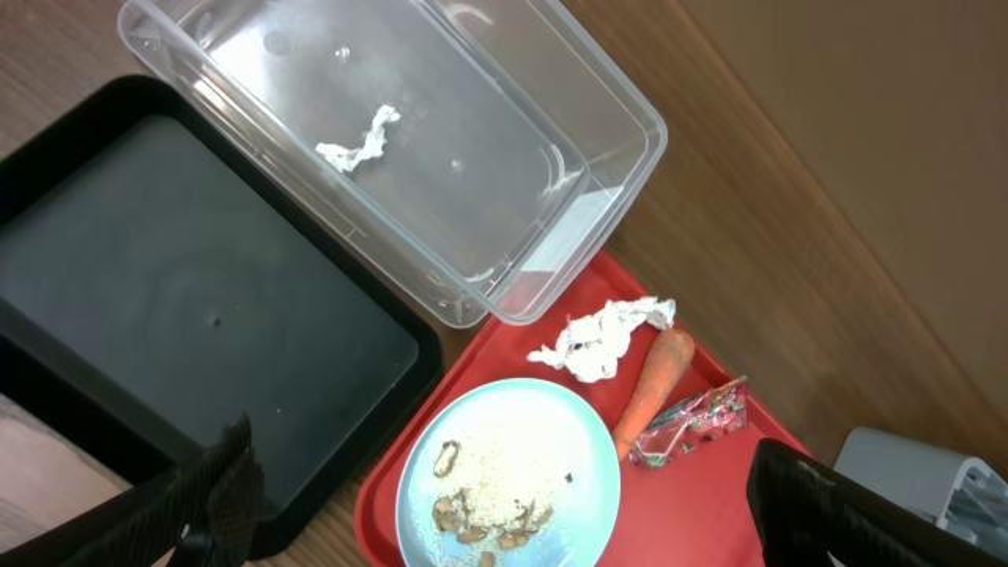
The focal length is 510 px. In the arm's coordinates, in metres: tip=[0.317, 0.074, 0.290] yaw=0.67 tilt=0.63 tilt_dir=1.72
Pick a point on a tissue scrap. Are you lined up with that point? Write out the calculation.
Tissue scrap: at (369, 144)
Where the gripper would land, going straight down: (364, 359)
Offset right in the picture ~ -0.001 m
Offset up in the picture ~ 0.161 m
Picture right, in the arm's axes = (cos(yaw), sin(yaw)) = (cos(0.67), sin(0.67)) = (0.784, 0.621)
Picture up, in the arm's axes = (-sin(yaw), cos(yaw)) = (-0.621, 0.784)
Move = offset right * picture right + offset up * picture up = -0.001 * (0.784, 0.621) + 0.161 * (-0.621, 0.784) = (-0.101, 0.126) m
Goal = tip + move = (0.317, 0.074) + (-0.101, 0.126) = (0.216, 0.200) m
Distance to move = sqrt((-0.101)**2 + 0.126**2) = 0.161 m
Lined up (within 0.02 m)? 0.161 >= 0.02, so no
